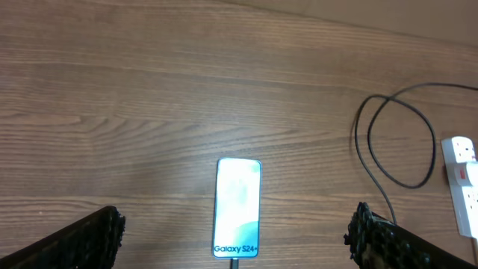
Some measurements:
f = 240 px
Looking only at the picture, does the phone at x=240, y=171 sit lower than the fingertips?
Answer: No.
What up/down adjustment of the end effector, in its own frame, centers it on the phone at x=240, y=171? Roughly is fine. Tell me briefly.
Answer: You'd move 17 centimeters down.
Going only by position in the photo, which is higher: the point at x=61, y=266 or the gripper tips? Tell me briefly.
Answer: In the photo, the gripper tips appear higher than the point at x=61, y=266.
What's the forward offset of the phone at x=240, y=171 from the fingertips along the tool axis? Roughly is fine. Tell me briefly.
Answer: It's 28 centimeters.
